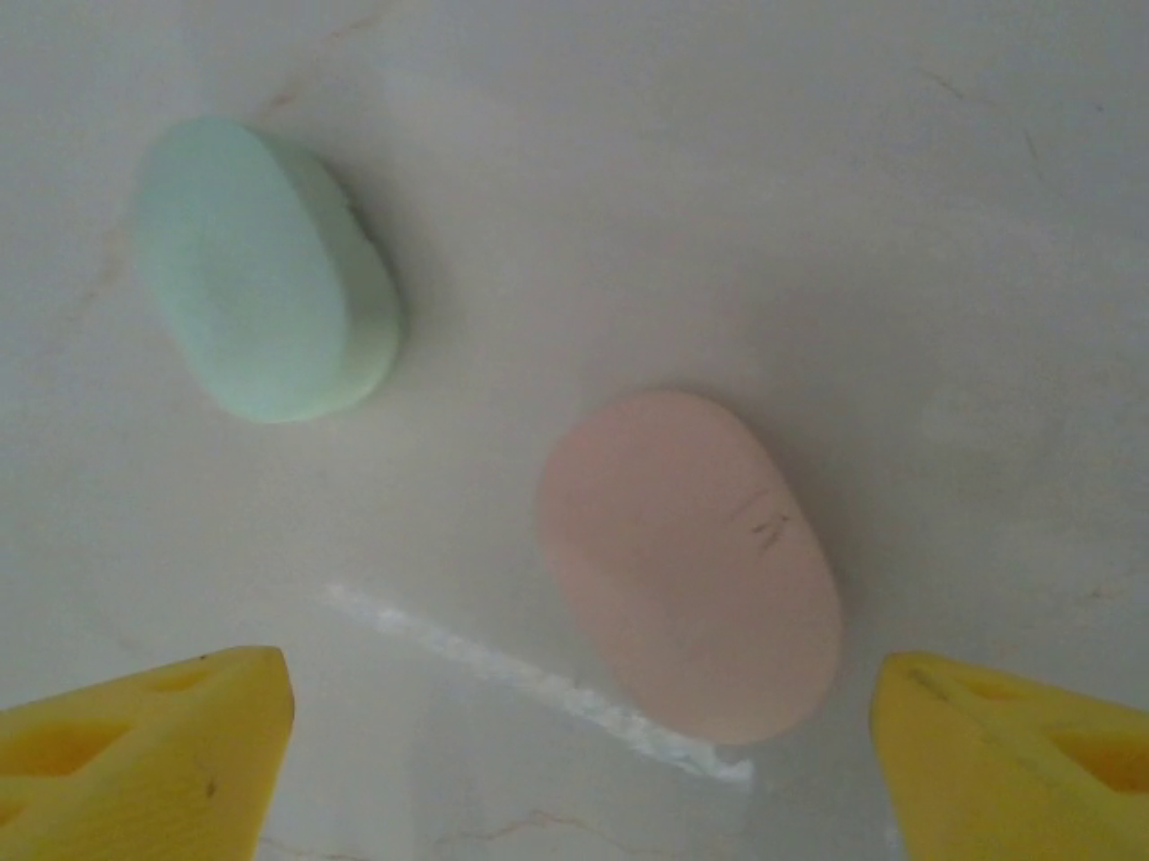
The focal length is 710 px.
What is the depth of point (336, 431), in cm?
15.5
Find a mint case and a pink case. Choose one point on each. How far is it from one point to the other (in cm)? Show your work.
Mint case: pixel (266, 269), depth ≈ 12.5 cm
Pink case: pixel (692, 560), depth ≈ 11.1 cm
Gap across the image ≈ 8.8 cm
Depth gap = 12.5 − 11.1 = 1.4 cm
Distance = √(gap across the image² + depth gap²) = √(8.8² + 1.4²) = 8.9 cm
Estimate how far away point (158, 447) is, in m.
0.172
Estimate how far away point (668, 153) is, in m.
0.126
